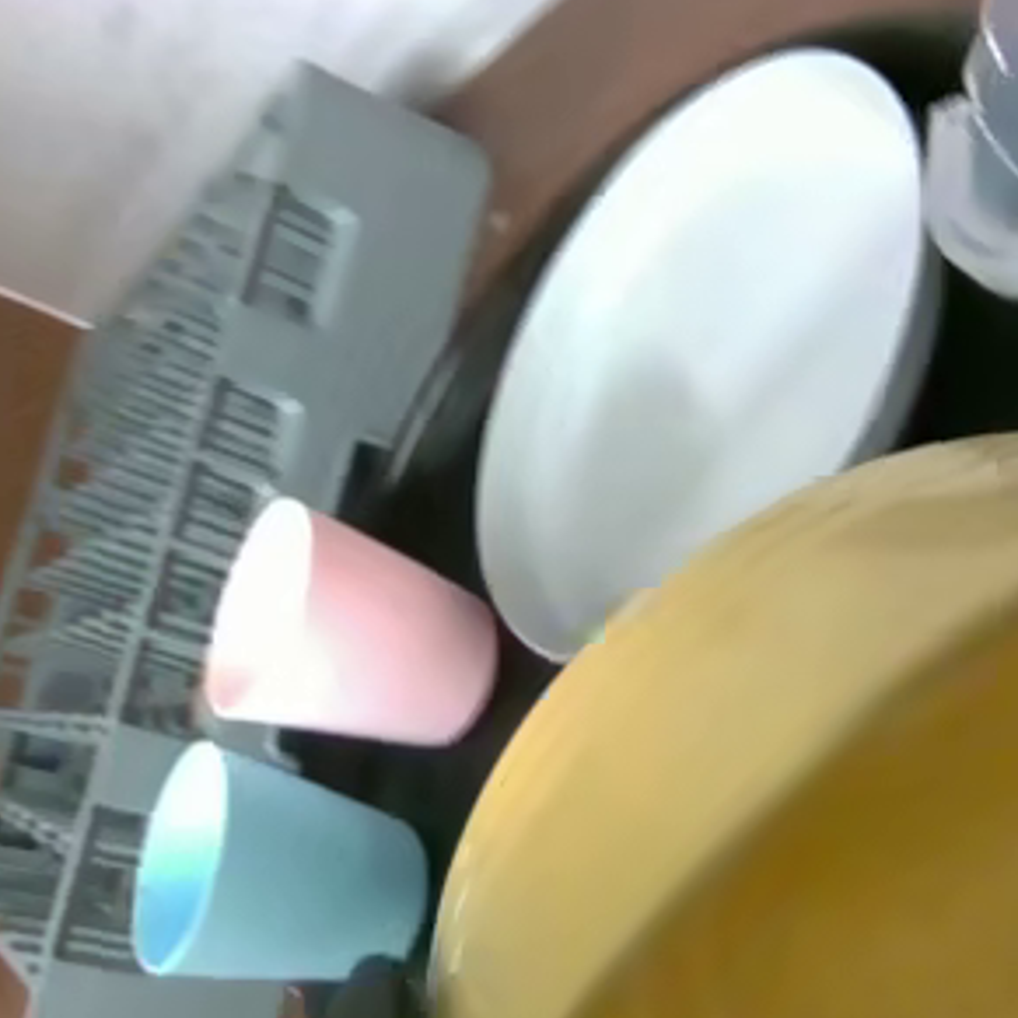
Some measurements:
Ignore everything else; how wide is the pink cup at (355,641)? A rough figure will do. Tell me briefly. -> Measured across, the pink cup at (355,641) comes to 6 cm.
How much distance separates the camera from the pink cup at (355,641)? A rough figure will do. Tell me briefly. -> Relative to the camera, the pink cup at (355,641) sits at a depth of 37 cm.
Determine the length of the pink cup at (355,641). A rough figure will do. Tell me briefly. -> Measured end to end, the pink cup at (355,641) is approximately 10 cm.
